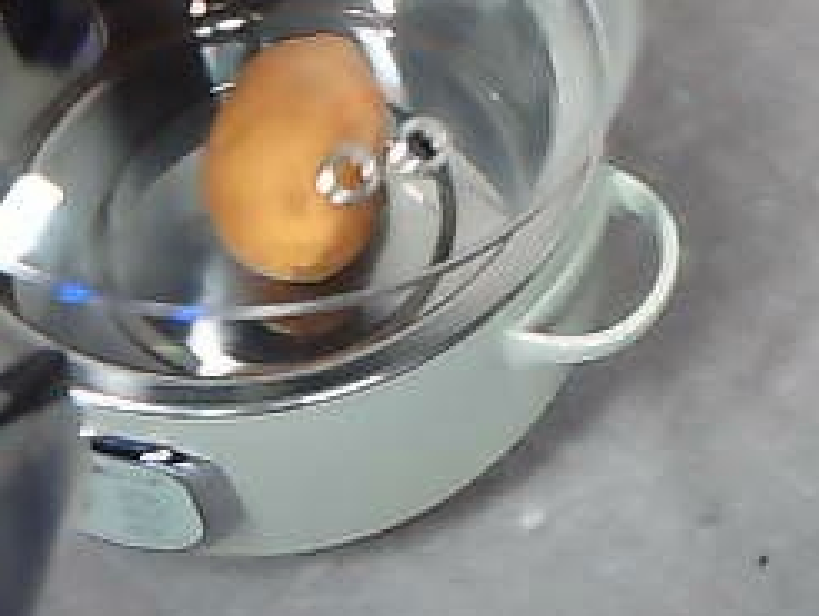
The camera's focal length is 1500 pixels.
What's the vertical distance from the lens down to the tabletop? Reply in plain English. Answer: The lens's height over the tabletop is 54.2 cm.
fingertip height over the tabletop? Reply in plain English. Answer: To bring its tips level with the tabletop, the hand must descend 41.8 cm.
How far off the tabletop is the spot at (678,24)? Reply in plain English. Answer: Relative to the tabletop, the height of the spot at (678,24) is 0.0 cm.
